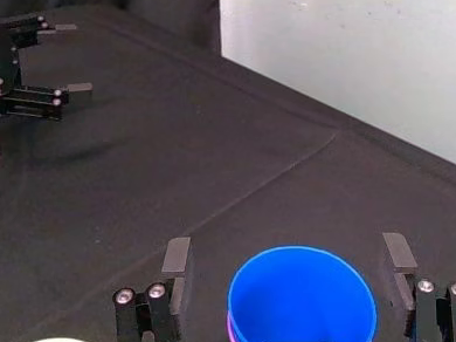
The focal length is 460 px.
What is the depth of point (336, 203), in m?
0.392
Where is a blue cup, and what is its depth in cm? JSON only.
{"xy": [292, 294], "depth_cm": 23.8}
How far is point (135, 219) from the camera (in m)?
0.366
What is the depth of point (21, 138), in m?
0.457
